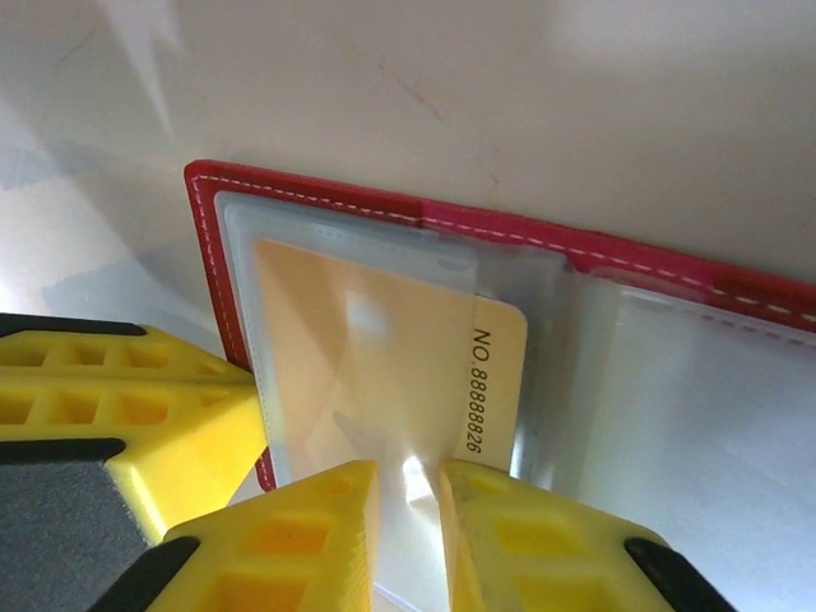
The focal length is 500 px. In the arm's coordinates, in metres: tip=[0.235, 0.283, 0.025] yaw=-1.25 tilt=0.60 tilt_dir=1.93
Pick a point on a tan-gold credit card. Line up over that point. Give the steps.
Tan-gold credit card: at (497, 344)
Spot straight below the gripper: (424, 471)
Error right in the picture ≈ 0.013 m
Error up in the picture ≈ 0.033 m
Picture right, in the arm's axes = (cos(yaw), sin(yaw)) = (cos(-1.25), sin(-1.25)) = (0.315, -0.949)
Picture up, in the arm's axes = (-sin(yaw), cos(yaw)) = (0.949, 0.315)
Move = error right · picture right + error up · picture up = 0.013 · (0.315, -0.949) + 0.033 · (0.949, 0.315) = (0.035, -0.002) m
New position = tip + move = (0.235, 0.283) + (0.035, -0.002) = (0.270, 0.281) m
Distance to move = √(0.035² + (-0.002)²) = 0.035 m
Already lined up (within 0.02 m)? 0.035 ≥ 0.02, so no
